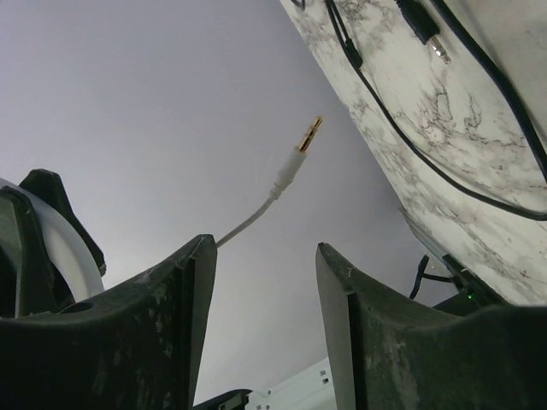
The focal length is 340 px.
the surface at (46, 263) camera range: 17.5cm
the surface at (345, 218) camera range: 67.2cm
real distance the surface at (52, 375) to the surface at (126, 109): 67.8cm
